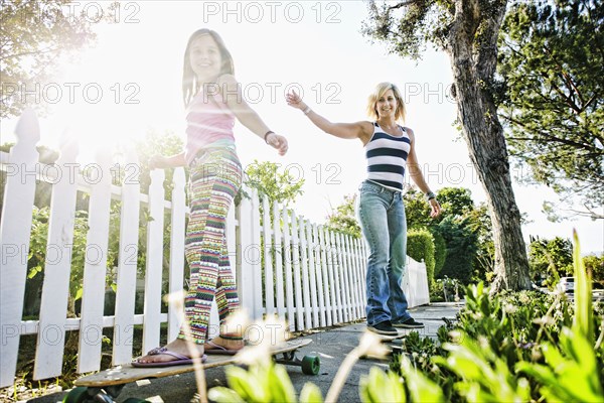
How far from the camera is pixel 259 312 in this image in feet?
12.4

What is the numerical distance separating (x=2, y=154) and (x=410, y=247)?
13.4m

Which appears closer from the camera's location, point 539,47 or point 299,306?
point 299,306

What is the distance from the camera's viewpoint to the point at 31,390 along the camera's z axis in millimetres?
2064

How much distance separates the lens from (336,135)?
2977 millimetres

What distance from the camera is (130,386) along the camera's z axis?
6.52ft

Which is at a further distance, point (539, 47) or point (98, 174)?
point (539, 47)

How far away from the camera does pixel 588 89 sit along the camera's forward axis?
9.51 m

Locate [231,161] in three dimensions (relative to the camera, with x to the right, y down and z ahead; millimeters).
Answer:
(-385, -216, 2074)

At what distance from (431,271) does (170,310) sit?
13355mm

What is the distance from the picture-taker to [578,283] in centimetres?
51

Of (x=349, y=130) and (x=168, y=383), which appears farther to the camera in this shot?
(x=349, y=130)

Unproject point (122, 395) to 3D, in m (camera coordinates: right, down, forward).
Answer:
(-0.85, 0.91, 1.80)

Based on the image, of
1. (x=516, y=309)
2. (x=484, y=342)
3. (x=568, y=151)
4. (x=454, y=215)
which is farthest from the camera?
(x=454, y=215)

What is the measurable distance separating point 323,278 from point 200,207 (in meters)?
3.67

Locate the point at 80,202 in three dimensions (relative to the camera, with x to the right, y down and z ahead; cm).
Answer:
(-359, 1, 619)

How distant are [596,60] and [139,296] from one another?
35.4 ft

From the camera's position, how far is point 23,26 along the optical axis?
7.56 metres

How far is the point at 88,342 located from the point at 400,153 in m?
2.57

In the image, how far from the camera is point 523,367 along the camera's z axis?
1.55 feet

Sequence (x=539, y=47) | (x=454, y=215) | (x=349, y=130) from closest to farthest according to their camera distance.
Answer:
(x=349, y=130)
(x=539, y=47)
(x=454, y=215)

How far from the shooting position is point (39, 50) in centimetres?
795

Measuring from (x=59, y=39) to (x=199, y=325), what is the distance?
871 centimetres
